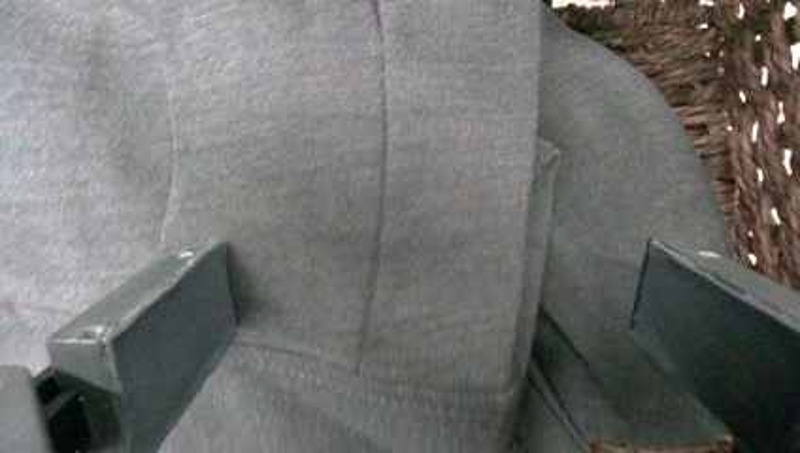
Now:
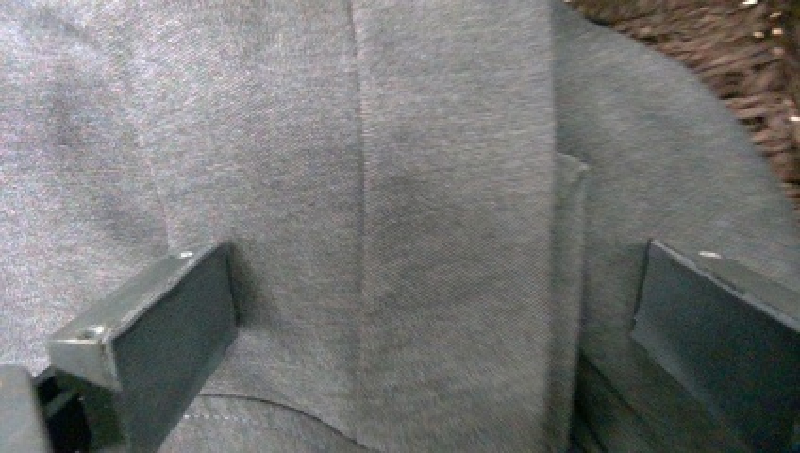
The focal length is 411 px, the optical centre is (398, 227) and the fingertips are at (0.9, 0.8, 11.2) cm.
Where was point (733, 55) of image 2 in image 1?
[686, 70]
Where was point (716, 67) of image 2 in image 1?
[672, 78]
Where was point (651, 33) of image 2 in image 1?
[622, 43]
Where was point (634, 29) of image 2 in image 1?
[608, 39]
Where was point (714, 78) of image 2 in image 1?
[669, 88]
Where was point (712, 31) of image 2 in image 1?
[671, 47]
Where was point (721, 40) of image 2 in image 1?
[678, 56]
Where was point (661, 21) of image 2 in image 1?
[631, 34]
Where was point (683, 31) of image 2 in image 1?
[649, 44]
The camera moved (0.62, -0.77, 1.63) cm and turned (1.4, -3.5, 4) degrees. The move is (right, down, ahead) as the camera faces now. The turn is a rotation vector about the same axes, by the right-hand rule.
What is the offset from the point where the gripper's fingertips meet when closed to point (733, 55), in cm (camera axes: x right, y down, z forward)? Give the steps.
Match in image 1: (686, 70)
Lens distortion: small
Without the rotation = (686, 70) rotated by (-1.4, 3.5, -4) degrees = (710, 53)
Parallax in x = 710 − 733 = -23 px
Pixels from centre = 710 − 398 = 312 px
Depth = (focal length × move right − pixels from centre × move ahead) ÷ parallax = (411 × 0.62 − 312 × 1.63) ÷ (-23) = (254.82 − 508.56) ÷ (-23) = -253.74 ÷ (-23) = 11.0 cm
Right of the camera ≈ 9.1 cm
Down from the camera ≈ -4.7 cm
From the fingertips = (right, down, depth) − fingertips = (9.1, -4.7, 11.0) − (0.9, 0.8, 11.2) = (8.2, -5.5, -0.2) cm
Would closing now pinch that exact spot? no
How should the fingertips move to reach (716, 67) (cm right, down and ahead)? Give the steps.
Match in image 1: (672, 78)
Lens distortion: small
Without the rotation = (672, 78) rotated by (-1.4, 3.5, -4) degrees = (696, 63)
Parallax in x = 696 − 716 = -20 px
Pixels from centre = 696 − 398 = 298 px
Depth = (focal length × move right − pixels from centre × move ahead) ÷ parallax = (411 × 0.62 − 298 × 1.63) ÷ (-20) = (254.82 − 485.74) ÷ (-20) = -230.92 ÷ (-20) = 11.5 cm
Right of the camera = (x − centre x) × depth ÷ focal length = (716 − 398) × 11.5 ÷ 411 = 8.9 cm
Down from the camera = (y − centre y) × depth ÷ focal length = (67 − 227) × 11.5 ÷ 411 = -4.5 cm
From the fingertips = (right, down, depth) − fingertips = (8.9, -4.5, 11.5) − (0.9, 0.8, 11.2) = (8.0, -5.3, 0.3) cm
Would closing now pinch that exact spot? no
